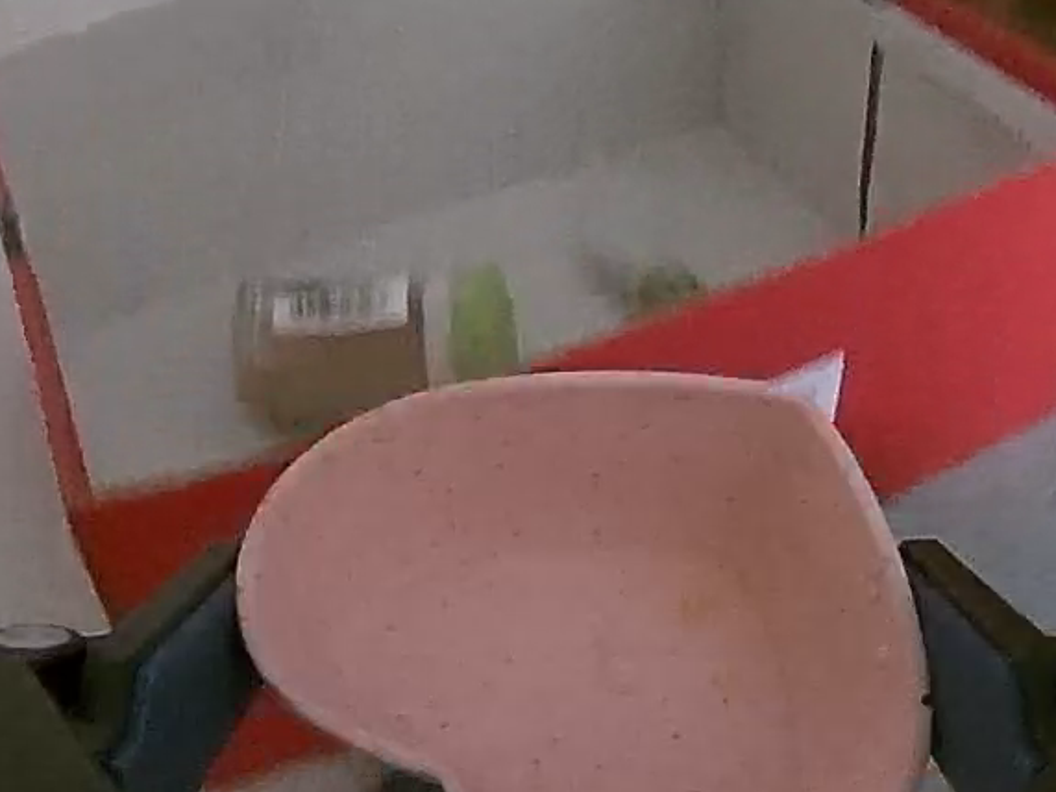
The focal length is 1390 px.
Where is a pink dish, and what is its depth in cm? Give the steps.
Position in the image: (592, 668)
Endpoints: (263, 675), (922, 652)
Span in the image = √((922 − 263)² + (675 − 652)²) = 659 px
True span ≈ 6.4 cm
Depth = focal length × true span ÷ span in the image = 1390 × 6.4 ÷ 659 = 13.5 cm
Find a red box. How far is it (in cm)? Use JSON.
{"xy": [944, 335], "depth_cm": 33.7}
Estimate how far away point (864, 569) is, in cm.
13.7
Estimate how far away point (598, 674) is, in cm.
13.3
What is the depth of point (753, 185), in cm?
49.8
